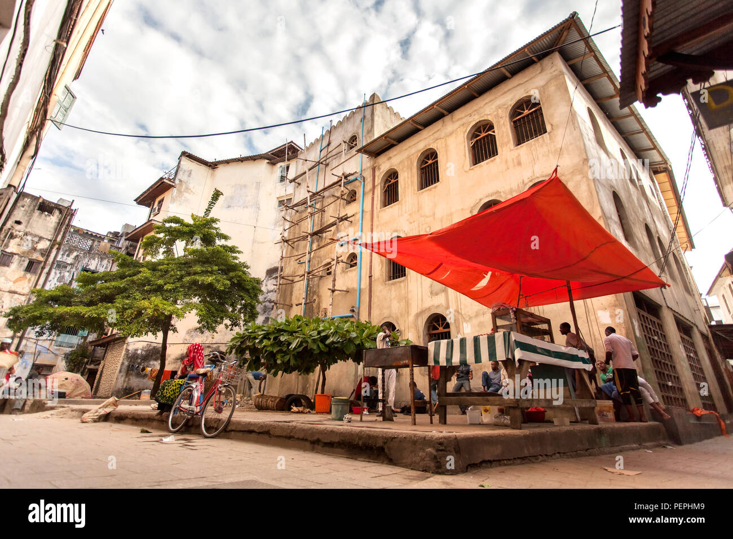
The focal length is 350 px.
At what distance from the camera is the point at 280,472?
2611mm

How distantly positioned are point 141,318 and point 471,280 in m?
10.6

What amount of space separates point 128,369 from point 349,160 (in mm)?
16253

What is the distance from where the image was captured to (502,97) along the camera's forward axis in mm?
11266

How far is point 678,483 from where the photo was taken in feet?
9.03

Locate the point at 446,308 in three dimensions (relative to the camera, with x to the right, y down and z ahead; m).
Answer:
(2.37, 1.14, 10.45)

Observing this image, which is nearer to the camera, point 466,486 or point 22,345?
point 466,486

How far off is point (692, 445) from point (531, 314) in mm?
3813

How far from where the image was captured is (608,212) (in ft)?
27.9

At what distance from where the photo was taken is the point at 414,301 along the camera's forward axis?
11.4 metres

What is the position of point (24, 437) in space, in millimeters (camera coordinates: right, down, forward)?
(-4156, 2046, 4297)

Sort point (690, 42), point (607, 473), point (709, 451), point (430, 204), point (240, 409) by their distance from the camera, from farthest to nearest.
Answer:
point (430, 204) → point (240, 409) → point (709, 451) → point (690, 42) → point (607, 473)

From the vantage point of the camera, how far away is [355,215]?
15148mm

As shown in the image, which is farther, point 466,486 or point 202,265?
point 202,265

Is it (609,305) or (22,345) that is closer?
(609,305)

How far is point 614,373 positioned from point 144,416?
8159mm

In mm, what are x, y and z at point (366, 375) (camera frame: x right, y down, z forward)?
(9, 3478, 11570)

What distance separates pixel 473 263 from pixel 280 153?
22.8m

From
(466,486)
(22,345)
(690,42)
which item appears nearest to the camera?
(466,486)

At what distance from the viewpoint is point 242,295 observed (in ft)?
47.8

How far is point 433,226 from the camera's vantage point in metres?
11.8

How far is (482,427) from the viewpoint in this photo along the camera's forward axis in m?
4.17
